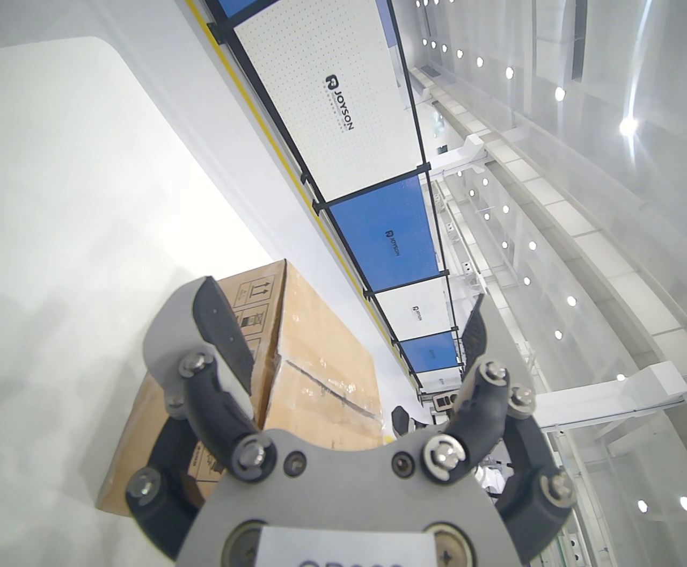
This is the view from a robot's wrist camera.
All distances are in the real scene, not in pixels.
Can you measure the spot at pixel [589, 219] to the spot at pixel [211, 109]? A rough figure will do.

Around 656 cm

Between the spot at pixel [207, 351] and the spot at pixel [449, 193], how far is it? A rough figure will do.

Around 867 cm

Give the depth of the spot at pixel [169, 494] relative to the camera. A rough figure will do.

Around 6 cm

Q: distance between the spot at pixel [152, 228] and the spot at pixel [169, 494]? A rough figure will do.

Around 35 cm

